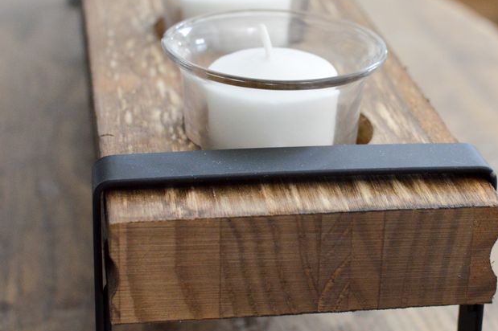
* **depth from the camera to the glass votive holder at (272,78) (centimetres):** 43.5
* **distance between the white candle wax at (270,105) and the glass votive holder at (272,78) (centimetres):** 0.9
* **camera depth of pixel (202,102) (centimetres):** 44.2
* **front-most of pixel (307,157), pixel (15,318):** pixel (307,157)
